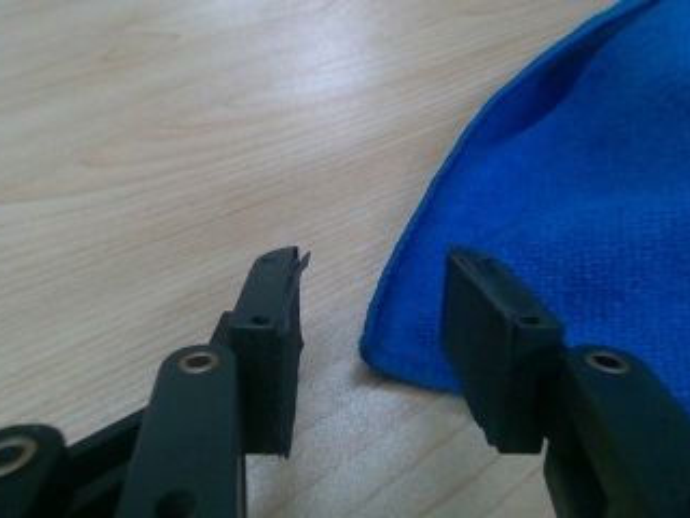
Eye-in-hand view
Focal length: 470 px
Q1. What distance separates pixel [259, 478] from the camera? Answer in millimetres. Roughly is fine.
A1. 104 mm

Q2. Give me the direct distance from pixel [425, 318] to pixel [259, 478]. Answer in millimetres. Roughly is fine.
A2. 52 mm

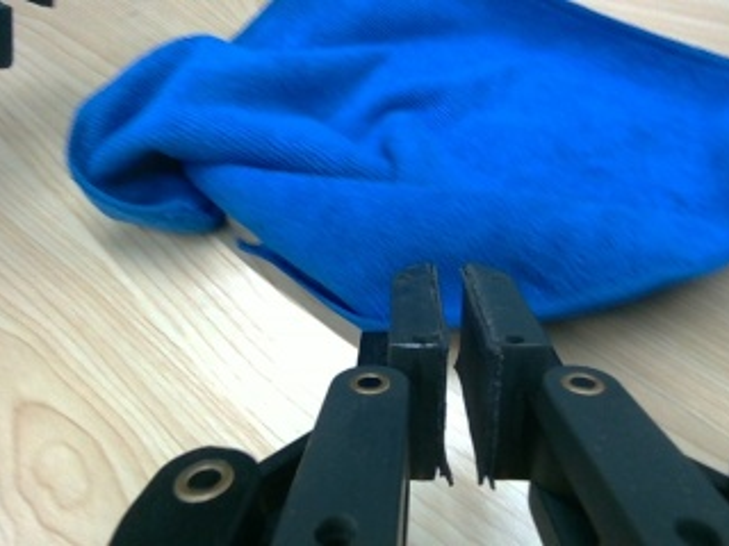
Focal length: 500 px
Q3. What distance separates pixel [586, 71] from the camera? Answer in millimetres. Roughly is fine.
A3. 240 mm

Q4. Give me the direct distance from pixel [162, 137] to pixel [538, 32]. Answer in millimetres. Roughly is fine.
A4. 198 mm

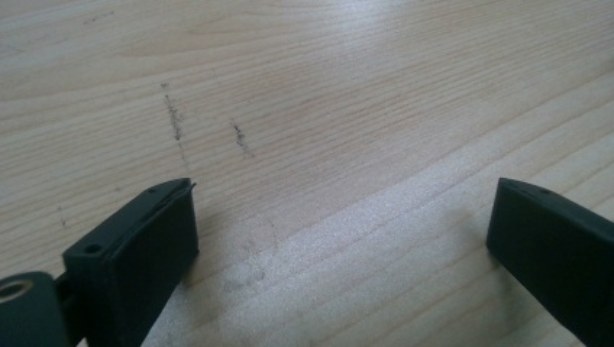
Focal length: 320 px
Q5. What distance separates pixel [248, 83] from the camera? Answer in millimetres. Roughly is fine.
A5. 127 mm

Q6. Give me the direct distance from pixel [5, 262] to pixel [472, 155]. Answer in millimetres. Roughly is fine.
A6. 156 mm

